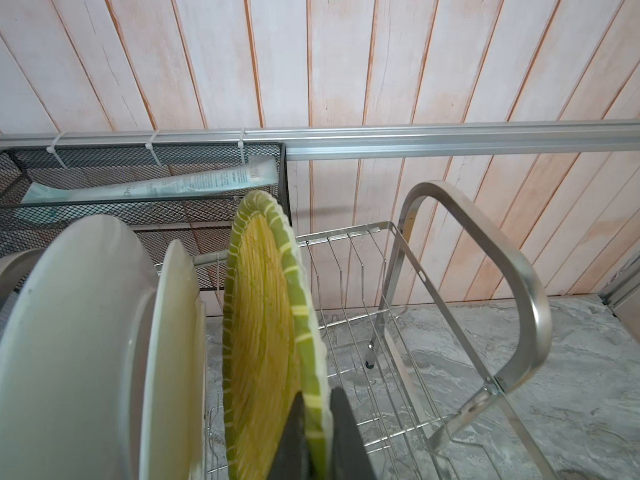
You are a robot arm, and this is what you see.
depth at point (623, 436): 0.458m
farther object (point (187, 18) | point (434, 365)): point (434, 365)
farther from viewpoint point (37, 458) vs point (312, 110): point (312, 110)
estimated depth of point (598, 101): 0.384m
